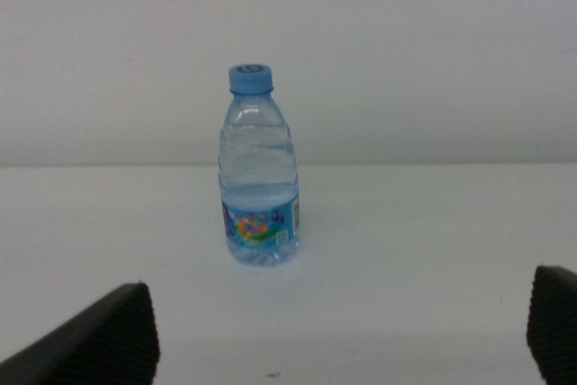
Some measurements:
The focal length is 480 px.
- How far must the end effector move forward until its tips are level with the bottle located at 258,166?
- 24.8 centimeters forward.
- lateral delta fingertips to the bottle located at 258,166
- Just about 5.7 centimeters to the left.
